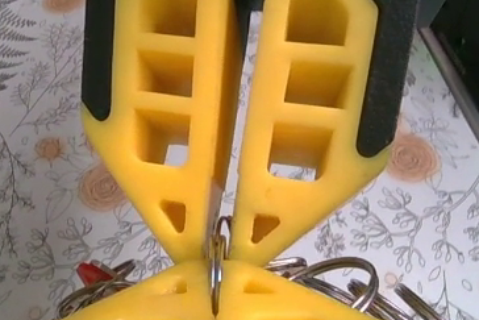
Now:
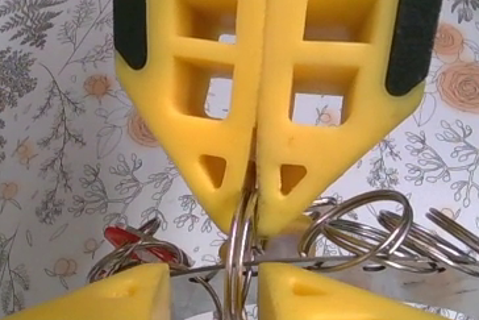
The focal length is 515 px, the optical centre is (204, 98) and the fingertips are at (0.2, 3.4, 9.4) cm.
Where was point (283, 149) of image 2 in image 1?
[260, 199]
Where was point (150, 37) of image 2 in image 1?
[114, 91]
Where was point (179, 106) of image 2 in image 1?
[140, 154]
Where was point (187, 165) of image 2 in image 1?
[149, 209]
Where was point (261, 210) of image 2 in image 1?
[231, 254]
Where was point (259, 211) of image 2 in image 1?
[230, 255]
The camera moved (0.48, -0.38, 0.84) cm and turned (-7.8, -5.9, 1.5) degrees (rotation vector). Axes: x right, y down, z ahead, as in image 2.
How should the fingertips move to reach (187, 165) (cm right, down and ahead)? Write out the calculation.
In image 1: (149, 209)
Lens distortion: small
Without the rotation = (149, 209) rotated by (7.8, 5.9, -1.5) degrees = (205, 138)
Parallax in y = 138 − 165 = -27 px
Pixels from centre = 138 − 98 = 40 px
Depth = (focal length × move down − pixels from centre × move ahead) ÷ parallax = (515 × (-0.38) − 40 × 0.84) ÷ (-27) = (-195.7 − 33.6) ÷ (-27) = -229.3 ÷ (-27) = 8.5 cm
Right of the camera = (x − centre x) × depth ÷ focal length = (187 − 204) × 8.5 ÷ 515 = -0.3 cm
Down from the camera = (y − centre y) × depth ÷ focal length = (165 − 98) × 8.5 ÷ 515 = 1.1 cm
From the fingertips = (right, down, depth) − fingertips = (-0.3, 1.1, 8.5) − (0.2, 3.4, 9.4) = (-0.5, -2.3, -0.9) cm
If I closed now, would that point be between the fingertips? no
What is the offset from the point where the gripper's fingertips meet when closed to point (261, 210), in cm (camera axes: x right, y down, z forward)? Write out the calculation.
In image 1: (231, 254)
Lens distortion: small
Without the rotation = (231, 254) rotated by (7.8, 5.9, -1.5) degrees = (286, 180)
Parallax in y = 180 − 210 = -30 px
Pixels from centre = 180 − 98 = 82 px
Depth = (focal length × move down − pixels from centre × move ahead) ÷ parallax = (515 × (-0.38) − 82 × 0.84) ÷ (-30) = (-195.7 − 68.88) ÷ (-30) = -264.58 ÷ (-30) = 8.8 cm
Right of the camera = (x − centre x) × depth ÷ focal length = (261 − 204) × 8.8 ÷ 515 = 1.0 cm
Down from the camera = (y − centre y) × depth ÷ focal length = (210 − 98) × 8.8 ÷ 515 = 1.9 cm
From the fingertips = (right, down, depth) − fingertips = (1.0, 1.9, 8.8) − (0.2, 3.4, 9.4) = (0.8, -1.5, -0.6) cm
If I closed now, would that point be between the fingertips? maybe
